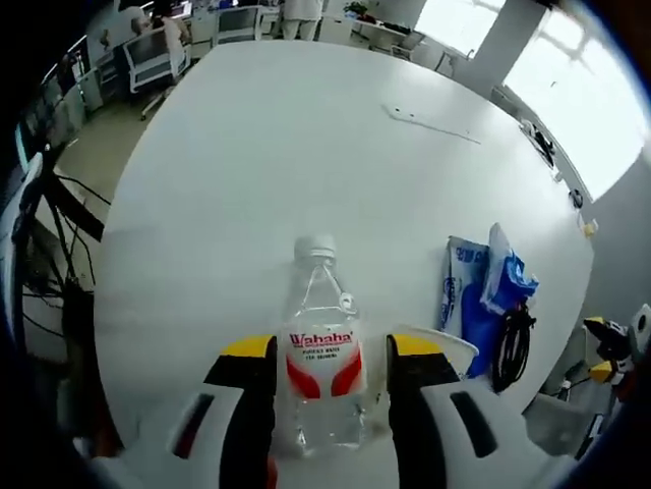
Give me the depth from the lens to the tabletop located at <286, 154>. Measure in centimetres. 24.7 centimetres, roughly.
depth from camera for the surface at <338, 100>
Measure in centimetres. The surface at <338, 100> sits about 33.2 centimetres away.
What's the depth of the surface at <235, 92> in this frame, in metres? I'd say 0.298 metres.
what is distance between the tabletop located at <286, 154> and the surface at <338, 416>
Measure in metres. approx 0.286 metres
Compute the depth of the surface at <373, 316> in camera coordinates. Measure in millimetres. Approximately 186 millimetres.
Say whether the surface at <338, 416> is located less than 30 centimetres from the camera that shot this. yes
